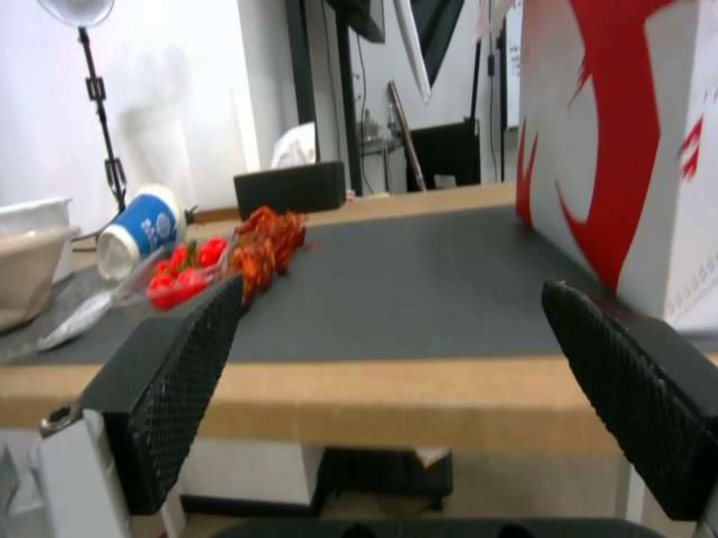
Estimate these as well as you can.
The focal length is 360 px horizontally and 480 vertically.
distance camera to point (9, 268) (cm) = 35.9
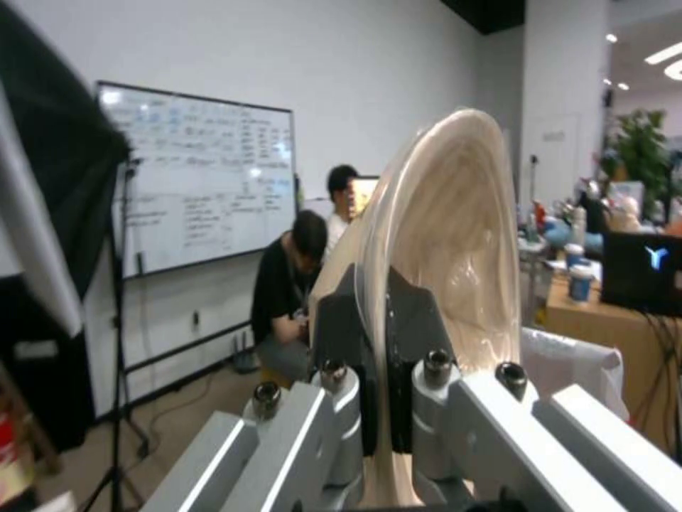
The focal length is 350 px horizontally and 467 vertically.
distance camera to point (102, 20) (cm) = 202.8
